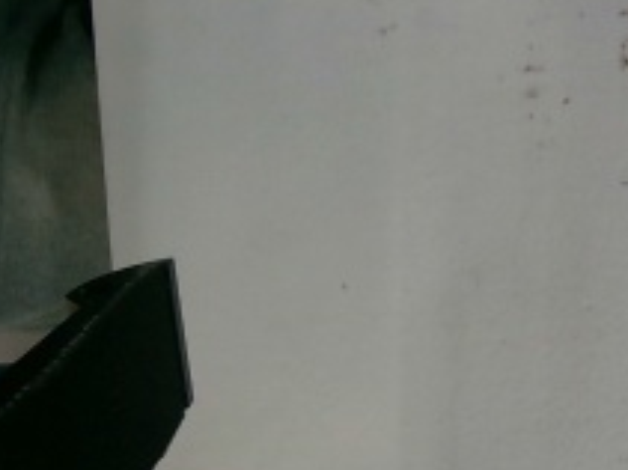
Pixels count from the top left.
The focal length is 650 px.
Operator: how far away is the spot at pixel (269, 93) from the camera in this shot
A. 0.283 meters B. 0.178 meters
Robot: A
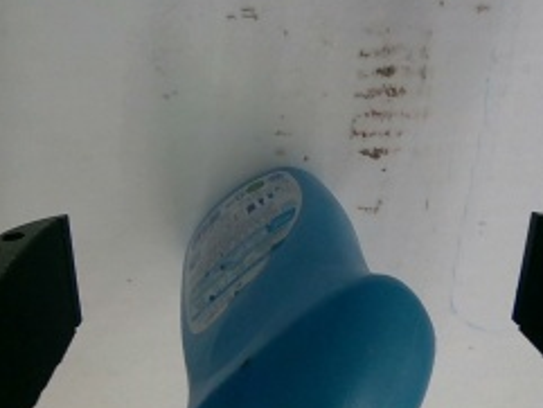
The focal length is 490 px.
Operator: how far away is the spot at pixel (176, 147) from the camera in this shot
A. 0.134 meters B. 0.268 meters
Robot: B
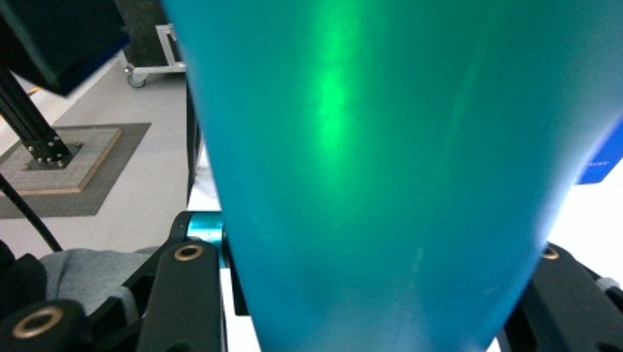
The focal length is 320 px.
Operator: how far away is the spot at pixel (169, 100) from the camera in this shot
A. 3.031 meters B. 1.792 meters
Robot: B
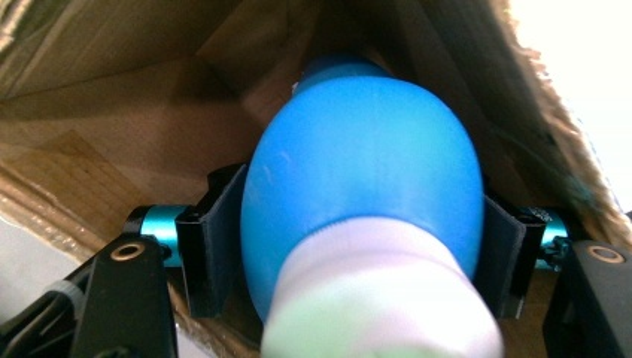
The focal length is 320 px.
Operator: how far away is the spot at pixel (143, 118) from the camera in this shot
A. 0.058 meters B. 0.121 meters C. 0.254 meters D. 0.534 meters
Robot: B
